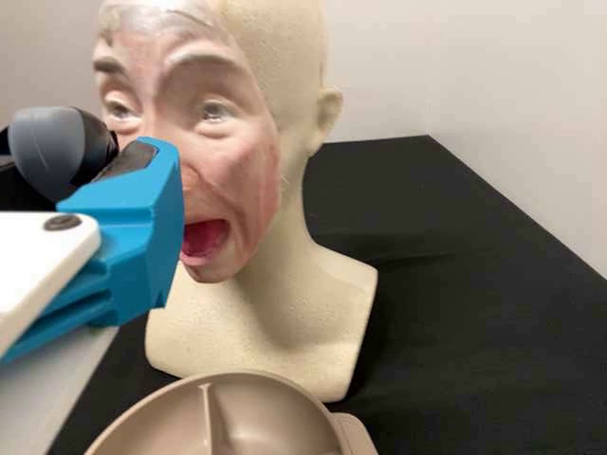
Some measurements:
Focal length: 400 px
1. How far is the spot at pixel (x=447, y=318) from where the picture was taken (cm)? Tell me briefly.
Close to 41.6 cm.
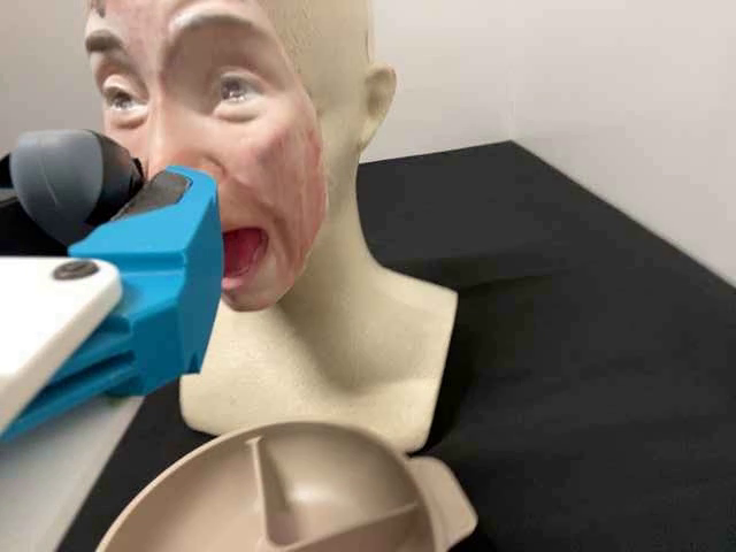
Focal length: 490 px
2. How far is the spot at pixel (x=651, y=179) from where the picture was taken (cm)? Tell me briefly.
Close to 55.1 cm.
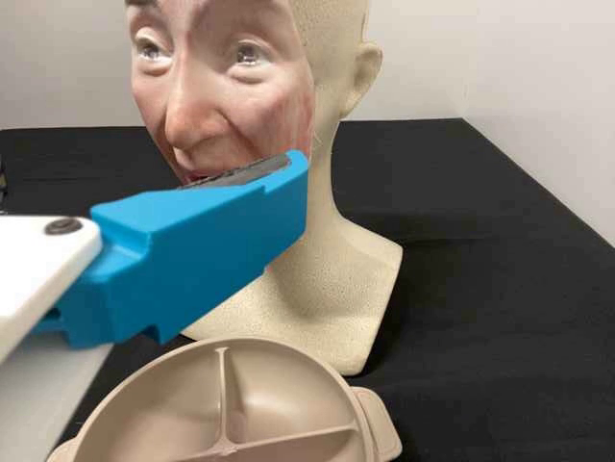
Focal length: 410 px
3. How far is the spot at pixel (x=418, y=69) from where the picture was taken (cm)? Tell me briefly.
Close to 83.8 cm.
